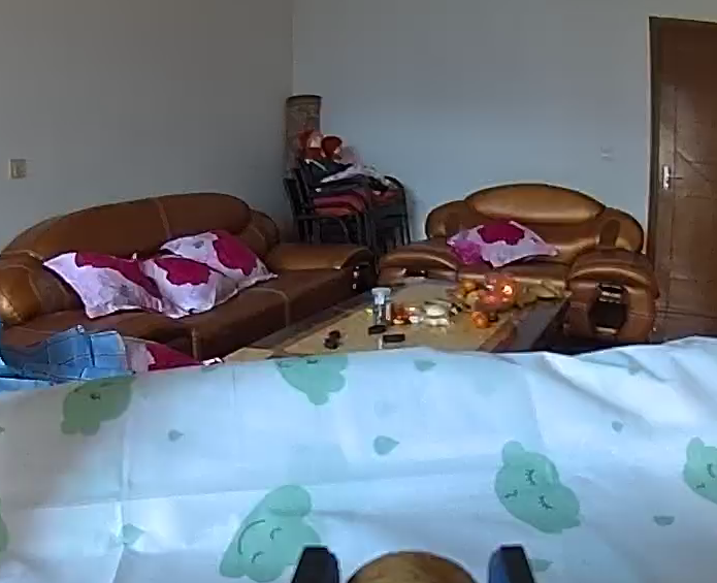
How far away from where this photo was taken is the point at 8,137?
8.224 ft

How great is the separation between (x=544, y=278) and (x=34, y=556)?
10.015 ft

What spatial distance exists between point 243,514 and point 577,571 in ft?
0.558

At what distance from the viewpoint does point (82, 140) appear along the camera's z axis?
291.8 centimetres

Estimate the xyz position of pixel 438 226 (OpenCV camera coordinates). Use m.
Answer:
(0.506, -0.421, 4.004)

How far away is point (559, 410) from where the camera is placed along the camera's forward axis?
358mm

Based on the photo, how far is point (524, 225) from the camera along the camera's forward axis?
3.735m

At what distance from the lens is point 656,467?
337 millimetres

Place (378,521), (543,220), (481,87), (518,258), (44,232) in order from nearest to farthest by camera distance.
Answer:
(378,521) < (44,232) < (518,258) < (543,220) < (481,87)

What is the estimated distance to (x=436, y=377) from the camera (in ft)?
1.210

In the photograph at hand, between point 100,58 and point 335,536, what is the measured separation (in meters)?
3.299

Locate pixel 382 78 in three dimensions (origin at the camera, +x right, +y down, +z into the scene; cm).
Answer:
(14.8, -156.2, 443.5)

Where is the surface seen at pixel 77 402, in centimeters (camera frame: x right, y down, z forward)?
(-16.9, 6.0, 34.6)

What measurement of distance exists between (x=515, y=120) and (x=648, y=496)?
4.125 metres

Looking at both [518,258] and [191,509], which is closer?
[191,509]

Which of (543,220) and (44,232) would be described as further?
(543,220)

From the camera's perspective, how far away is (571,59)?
12.910 ft

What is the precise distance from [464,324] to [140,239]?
1722 mm

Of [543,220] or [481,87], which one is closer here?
[543,220]

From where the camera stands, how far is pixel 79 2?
109.77 inches

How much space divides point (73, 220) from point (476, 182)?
2.676 meters

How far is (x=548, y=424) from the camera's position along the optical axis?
1.160 ft

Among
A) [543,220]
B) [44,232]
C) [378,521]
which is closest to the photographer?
[378,521]
